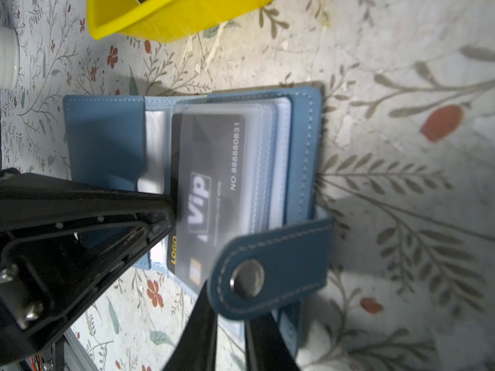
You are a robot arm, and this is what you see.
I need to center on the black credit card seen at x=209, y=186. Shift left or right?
left

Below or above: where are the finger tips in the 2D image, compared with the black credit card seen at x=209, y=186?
below

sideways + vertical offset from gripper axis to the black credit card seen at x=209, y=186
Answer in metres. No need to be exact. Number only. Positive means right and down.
-0.01, -0.03

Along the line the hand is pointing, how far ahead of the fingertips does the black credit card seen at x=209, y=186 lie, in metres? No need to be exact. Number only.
0.02

